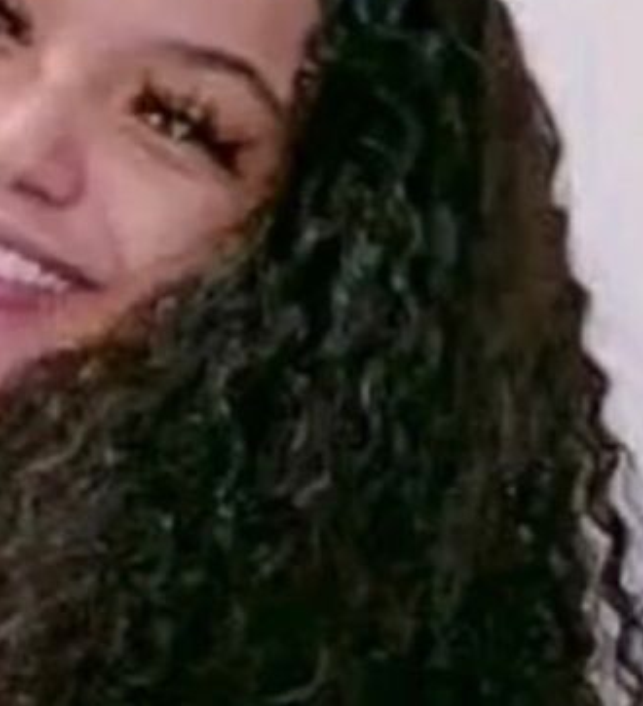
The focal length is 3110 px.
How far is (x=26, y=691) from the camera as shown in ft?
2.27

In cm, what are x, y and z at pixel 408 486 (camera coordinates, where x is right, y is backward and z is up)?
(2, -75, -3)

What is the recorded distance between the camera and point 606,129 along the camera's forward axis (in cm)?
111

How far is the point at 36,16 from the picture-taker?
74 cm

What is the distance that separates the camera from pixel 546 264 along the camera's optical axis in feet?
2.66

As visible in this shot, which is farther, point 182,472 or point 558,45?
point 558,45

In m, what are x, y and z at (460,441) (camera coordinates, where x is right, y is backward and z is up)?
(0.03, -0.76, -0.02)

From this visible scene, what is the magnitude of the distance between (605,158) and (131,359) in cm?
42

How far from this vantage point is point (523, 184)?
2.61 ft

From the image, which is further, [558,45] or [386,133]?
[558,45]

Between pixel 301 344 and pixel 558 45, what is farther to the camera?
pixel 558 45

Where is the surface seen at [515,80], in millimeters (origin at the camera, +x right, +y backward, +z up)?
(50, -802, 70)

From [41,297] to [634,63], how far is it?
16.9 inches

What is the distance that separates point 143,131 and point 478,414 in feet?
0.36

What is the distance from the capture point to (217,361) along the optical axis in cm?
73

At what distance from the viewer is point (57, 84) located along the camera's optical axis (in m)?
0.73

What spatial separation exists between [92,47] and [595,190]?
411 millimetres

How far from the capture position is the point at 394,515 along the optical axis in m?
0.74

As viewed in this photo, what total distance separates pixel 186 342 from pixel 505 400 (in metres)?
0.09

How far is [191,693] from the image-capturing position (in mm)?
675

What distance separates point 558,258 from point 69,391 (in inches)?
6.6
